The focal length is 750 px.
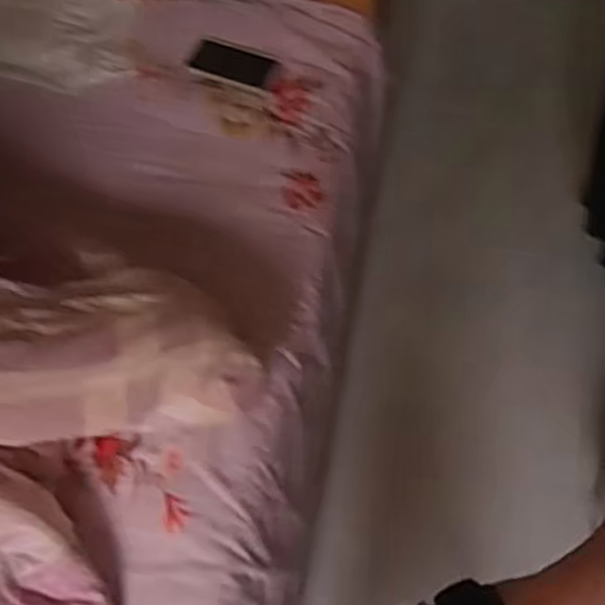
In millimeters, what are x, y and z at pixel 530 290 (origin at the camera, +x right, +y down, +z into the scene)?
(514, -27, 1627)

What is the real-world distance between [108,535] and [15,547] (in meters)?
0.106

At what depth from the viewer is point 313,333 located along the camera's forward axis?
3.874 feet

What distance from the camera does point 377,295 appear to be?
160.5cm

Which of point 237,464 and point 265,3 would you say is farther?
point 265,3

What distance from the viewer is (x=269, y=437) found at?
107.7 centimetres

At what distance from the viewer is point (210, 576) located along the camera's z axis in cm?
100.3

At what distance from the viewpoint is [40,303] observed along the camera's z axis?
3.022 feet

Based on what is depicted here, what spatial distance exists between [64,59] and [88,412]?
0.804 meters

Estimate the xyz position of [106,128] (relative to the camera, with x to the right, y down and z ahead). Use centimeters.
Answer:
(-32.4, -29.6, 130.4)

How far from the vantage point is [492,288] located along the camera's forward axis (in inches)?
64.45

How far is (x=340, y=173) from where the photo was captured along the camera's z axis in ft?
4.328

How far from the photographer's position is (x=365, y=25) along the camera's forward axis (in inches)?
55.64

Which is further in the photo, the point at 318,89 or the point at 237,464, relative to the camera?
the point at 318,89

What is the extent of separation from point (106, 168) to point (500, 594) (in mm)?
1030

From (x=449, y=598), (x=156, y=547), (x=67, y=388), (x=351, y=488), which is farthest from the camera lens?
(x=351, y=488)

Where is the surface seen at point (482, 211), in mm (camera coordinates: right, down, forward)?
(410, -208, 1648)

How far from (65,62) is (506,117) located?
0.925 metres

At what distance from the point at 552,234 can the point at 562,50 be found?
1.542 ft

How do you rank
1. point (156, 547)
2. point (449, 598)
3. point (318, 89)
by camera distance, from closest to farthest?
1. point (449, 598)
2. point (156, 547)
3. point (318, 89)

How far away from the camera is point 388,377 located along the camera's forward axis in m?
1.584

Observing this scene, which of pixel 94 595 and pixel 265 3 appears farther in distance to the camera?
pixel 265 3

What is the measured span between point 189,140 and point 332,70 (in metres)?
0.309
